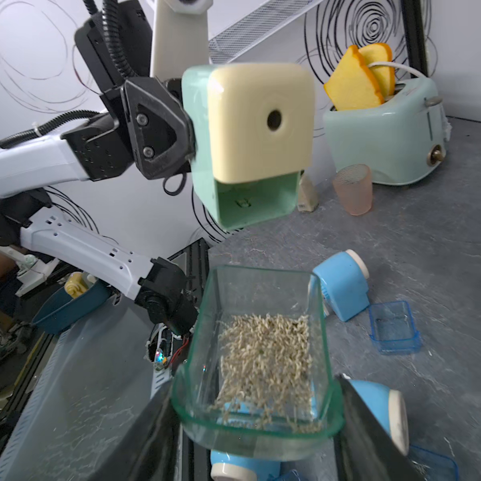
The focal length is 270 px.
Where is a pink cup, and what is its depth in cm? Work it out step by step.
Position in the image: (352, 190)
Edge pixels: (350, 166), (355, 215)
Span in pixels = √((355 − 350)² + (215 − 166)²) = 49 px
True span ≈ 9.9 cm
Depth = focal length × true span / span in pixels = 270 × 9.9 / 49 = 54.6 cm
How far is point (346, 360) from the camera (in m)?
0.371
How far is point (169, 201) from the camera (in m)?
0.758
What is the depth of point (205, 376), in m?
0.100
